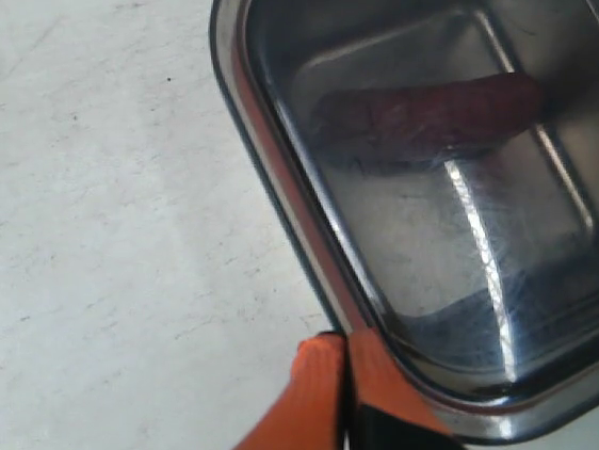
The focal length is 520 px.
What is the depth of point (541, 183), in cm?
22.4
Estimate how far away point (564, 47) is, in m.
0.209
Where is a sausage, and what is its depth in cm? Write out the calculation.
Pixel: (408, 123)
Opposite edges: (311, 132), (542, 108)
Apparent span = sqrt((542 - 311)**2 + (132 - 108)**2) = 232 px
Actual span ~ 9.5 cm
Depth = focal length * actual span / apparent span = 520 * 9.5 / 232 = 21.3 cm
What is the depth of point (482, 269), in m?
0.214
